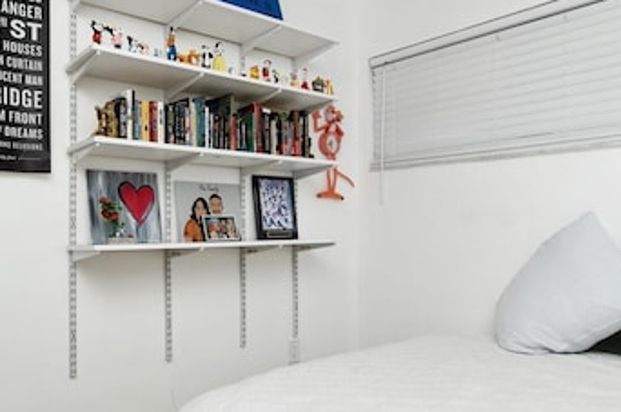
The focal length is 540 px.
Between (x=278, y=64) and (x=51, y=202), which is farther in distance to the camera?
(x=278, y=64)

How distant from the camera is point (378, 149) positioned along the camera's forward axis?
2.91 metres

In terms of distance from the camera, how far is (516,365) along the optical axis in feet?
5.56

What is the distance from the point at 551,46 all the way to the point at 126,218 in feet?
6.04

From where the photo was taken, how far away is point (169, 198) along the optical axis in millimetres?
2234

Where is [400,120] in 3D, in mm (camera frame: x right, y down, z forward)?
(452, -432, 2813)

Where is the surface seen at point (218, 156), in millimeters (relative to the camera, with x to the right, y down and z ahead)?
(-375, -195, 2171)

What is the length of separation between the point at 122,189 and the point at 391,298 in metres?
1.47

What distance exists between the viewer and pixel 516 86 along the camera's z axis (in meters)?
2.37

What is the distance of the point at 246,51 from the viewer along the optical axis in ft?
8.27

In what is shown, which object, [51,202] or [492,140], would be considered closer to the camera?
[51,202]

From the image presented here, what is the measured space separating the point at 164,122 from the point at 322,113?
3.34ft

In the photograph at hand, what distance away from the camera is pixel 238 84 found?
2.23 m

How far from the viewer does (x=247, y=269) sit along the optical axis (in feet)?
8.31

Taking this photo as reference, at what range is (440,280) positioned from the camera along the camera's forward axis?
2.61m

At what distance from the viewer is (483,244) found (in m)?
2.44

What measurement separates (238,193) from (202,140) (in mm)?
414

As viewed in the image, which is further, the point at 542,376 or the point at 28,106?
the point at 28,106

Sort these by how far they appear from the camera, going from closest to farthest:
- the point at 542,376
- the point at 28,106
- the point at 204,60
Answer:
the point at 542,376
the point at 28,106
the point at 204,60

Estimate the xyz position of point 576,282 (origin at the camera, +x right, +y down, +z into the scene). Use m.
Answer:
(0.88, 0.26, 1.83)

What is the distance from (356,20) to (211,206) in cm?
142

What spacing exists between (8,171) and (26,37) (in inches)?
18.8

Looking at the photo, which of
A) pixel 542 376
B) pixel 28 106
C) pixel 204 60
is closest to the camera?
pixel 542 376
